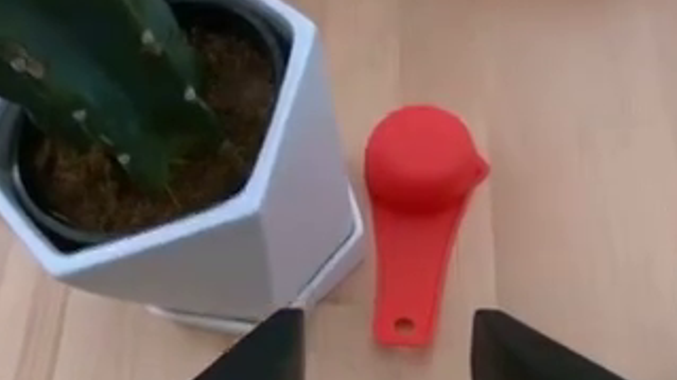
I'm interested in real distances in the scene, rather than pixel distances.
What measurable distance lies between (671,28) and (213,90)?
257 millimetres

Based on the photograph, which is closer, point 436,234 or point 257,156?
point 257,156

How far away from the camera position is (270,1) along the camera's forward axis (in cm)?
26.2

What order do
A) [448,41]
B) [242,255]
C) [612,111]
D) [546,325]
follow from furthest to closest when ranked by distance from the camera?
[448,41], [612,111], [546,325], [242,255]

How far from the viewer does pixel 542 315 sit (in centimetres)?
32.2

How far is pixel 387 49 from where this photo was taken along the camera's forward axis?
41.2 cm

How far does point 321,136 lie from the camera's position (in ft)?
0.894

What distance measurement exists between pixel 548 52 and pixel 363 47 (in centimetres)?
10.6

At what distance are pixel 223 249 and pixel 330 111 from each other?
0.073 meters

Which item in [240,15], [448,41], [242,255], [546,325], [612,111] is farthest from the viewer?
[448,41]

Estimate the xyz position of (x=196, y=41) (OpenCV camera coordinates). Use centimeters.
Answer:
(-6.1, -6.3, 29.5)

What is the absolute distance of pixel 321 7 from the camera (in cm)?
43.8

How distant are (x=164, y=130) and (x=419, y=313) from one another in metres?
0.150

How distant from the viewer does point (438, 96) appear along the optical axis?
38.9 centimetres

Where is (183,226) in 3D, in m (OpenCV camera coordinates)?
(-0.051, 0.012, 0.226)

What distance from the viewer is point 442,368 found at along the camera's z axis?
320 mm

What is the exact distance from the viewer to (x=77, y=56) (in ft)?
0.683

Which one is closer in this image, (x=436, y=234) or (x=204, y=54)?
(x=204, y=54)

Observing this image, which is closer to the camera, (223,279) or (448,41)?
(223,279)

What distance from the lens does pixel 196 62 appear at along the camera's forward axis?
0.905 ft

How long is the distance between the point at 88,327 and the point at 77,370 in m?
0.023

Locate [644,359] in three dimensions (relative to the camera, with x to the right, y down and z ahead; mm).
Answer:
(136, 76, 303)

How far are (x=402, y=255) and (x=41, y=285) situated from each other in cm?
20.6
